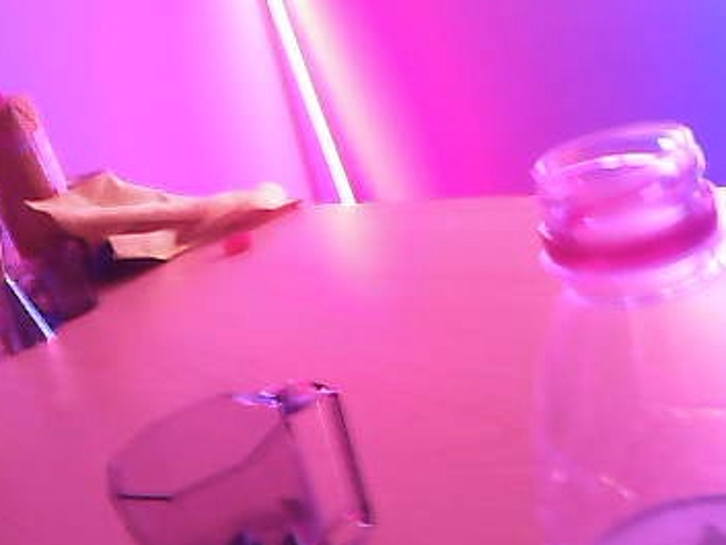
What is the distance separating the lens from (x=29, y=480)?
0.670m

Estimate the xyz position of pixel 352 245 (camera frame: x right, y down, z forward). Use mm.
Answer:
(-11, -28, 962)

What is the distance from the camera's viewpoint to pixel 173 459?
430 mm

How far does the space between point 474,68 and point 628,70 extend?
412mm

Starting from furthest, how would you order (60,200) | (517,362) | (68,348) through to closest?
(60,200), (68,348), (517,362)

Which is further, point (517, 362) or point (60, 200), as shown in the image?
point (60, 200)

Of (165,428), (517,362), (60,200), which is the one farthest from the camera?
(60,200)

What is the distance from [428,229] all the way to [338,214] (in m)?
0.189

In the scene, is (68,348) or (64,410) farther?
(68,348)

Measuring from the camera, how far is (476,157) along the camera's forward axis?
2483 mm

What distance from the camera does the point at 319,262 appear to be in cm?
94.3

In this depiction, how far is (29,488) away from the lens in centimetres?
65.9

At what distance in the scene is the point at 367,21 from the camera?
2.486 meters

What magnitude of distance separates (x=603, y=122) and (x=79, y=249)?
4.831 ft

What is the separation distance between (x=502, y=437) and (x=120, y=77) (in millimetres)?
1881

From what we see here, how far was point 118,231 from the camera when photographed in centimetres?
109.0

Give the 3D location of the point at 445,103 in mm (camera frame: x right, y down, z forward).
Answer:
(219, -448, 2461)

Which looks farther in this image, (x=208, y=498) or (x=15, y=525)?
(x=15, y=525)

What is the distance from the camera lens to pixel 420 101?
251.2cm

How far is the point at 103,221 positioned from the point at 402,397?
1.900 feet

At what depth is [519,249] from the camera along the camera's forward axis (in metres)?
0.799

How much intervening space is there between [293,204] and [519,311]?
1.851 ft

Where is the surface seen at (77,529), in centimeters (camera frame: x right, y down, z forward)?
(-17.4, 15.6, 58.2)
